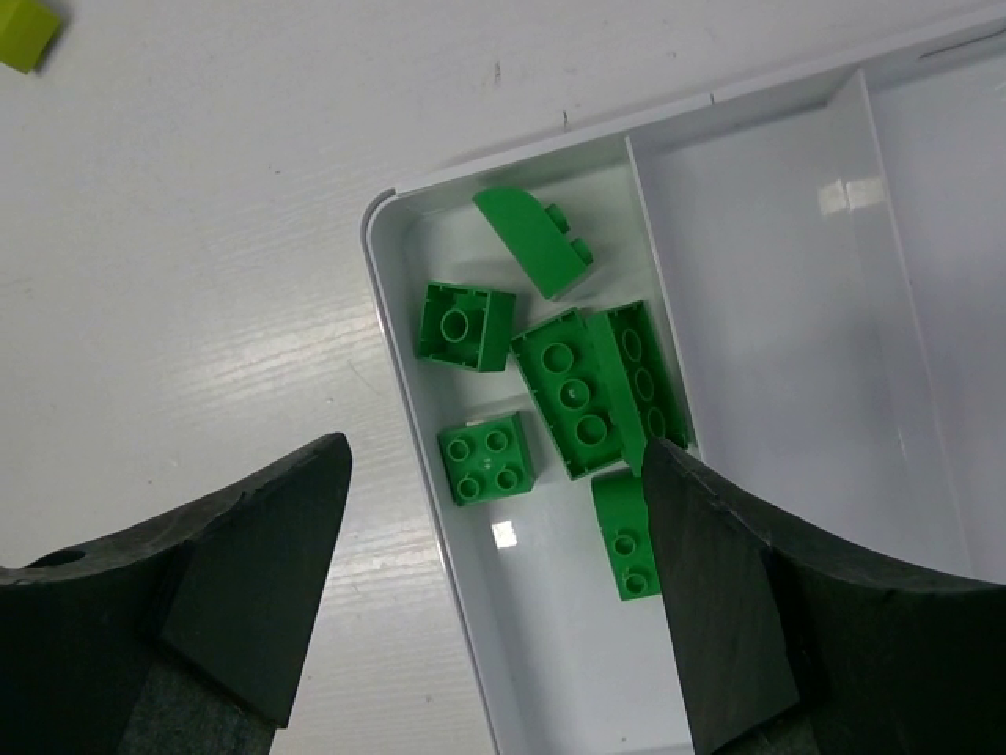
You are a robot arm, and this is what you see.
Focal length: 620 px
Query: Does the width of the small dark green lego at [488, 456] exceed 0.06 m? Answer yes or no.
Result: No.
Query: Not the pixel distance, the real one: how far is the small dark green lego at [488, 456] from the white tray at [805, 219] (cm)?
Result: Approx. 15.7 cm.
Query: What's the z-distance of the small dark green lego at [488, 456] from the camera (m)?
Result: Approx. 0.249 m.
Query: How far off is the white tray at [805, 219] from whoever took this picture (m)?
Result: Approx. 0.242 m.
